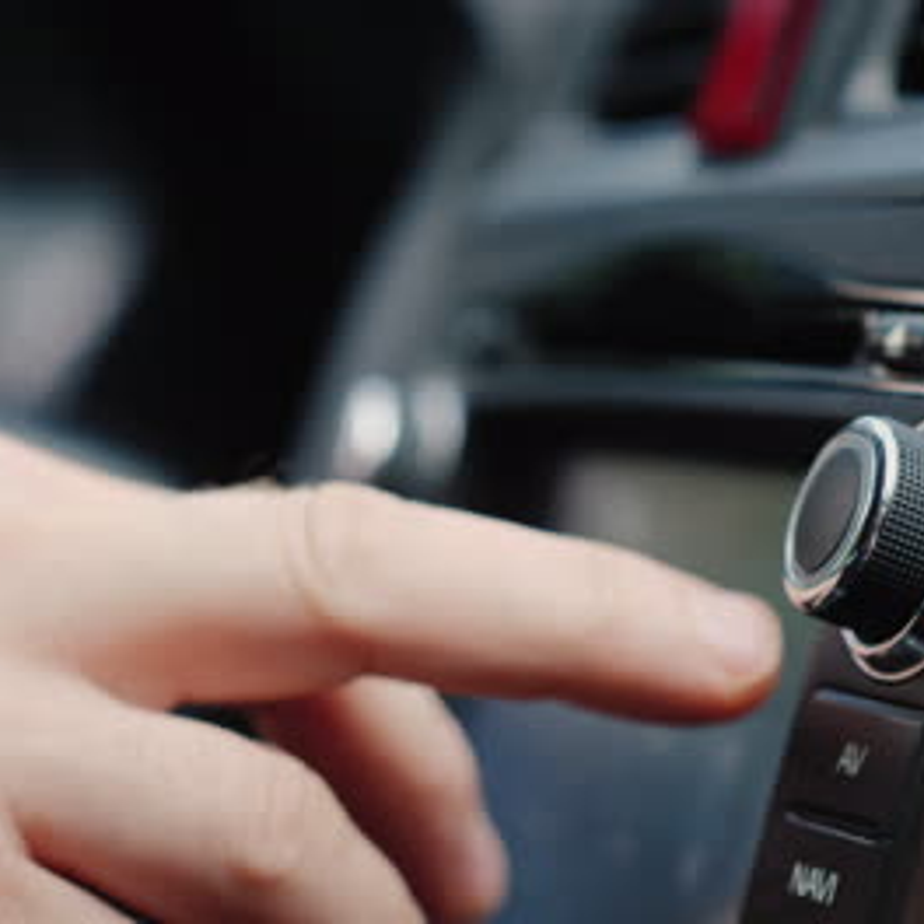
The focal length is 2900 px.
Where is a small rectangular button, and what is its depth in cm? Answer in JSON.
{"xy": [855, 761], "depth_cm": 36.5}
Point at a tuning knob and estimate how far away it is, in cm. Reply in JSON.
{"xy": [897, 533], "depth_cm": 35.4}
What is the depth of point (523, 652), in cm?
38.0
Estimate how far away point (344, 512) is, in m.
0.38
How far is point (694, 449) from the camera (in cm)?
45.6
